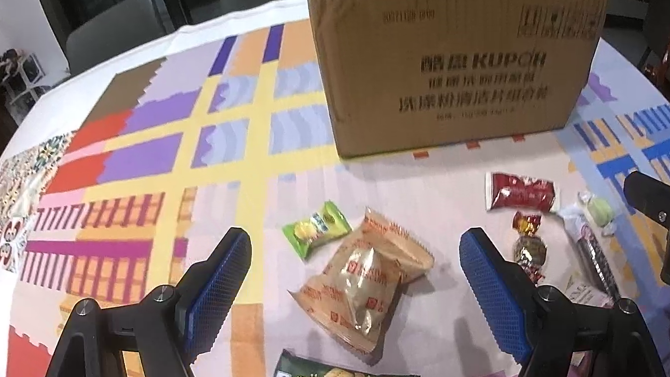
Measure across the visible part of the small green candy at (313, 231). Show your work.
Actual size ≈ 4.5 cm
Edges: (291, 245), (343, 214)
Size in pixels = √((343 - 291)² + (245 - 214)²) = 61 px
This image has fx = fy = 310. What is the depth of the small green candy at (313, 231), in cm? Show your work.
Distance from the camera = focal length · actual size / size in pixels = 310 · 4.5 / 61 = 22.9 cm
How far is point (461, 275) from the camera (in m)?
0.188
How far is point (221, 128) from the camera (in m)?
0.319
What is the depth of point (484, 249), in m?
0.095
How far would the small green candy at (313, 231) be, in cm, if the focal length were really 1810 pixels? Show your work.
Distance from the camera = focal length · actual size / size in pixels = 1810 · 4.5 / 61 = 133.5 cm
